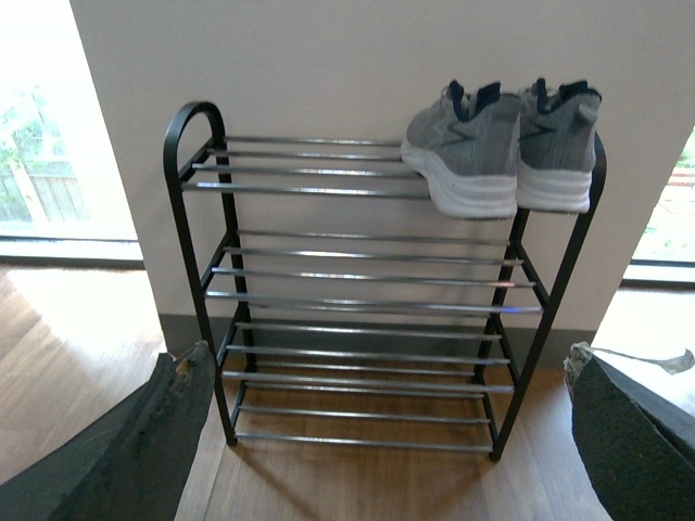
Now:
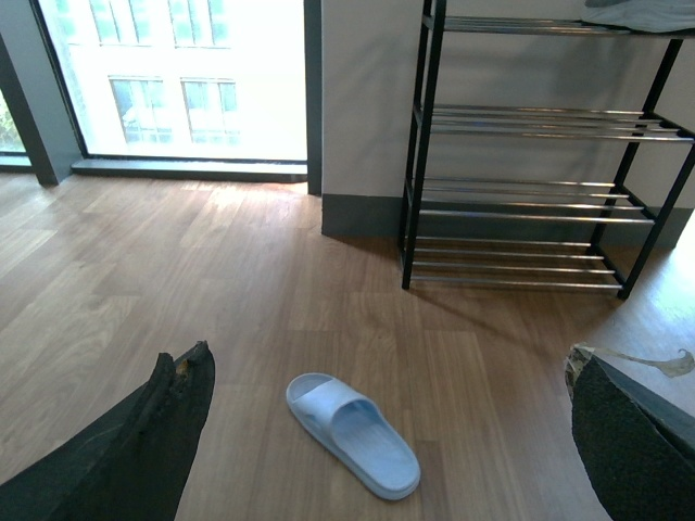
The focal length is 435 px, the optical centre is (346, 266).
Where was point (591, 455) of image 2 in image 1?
on the gripper
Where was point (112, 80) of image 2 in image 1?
hidden
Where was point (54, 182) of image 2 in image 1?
hidden
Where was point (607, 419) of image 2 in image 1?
on the gripper
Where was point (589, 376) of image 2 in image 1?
on the gripper
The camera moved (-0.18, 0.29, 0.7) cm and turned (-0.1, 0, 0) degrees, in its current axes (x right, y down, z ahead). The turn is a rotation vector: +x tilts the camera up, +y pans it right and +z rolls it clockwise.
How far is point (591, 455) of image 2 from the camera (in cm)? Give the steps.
Match in image 1: it moves with the camera, so can't triangulate
Estimated depth ≈ 8.8 cm
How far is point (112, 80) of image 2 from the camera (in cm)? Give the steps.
Match in image 1: hidden, so can't triangulate
Estimated depth ≈ 153.7 cm
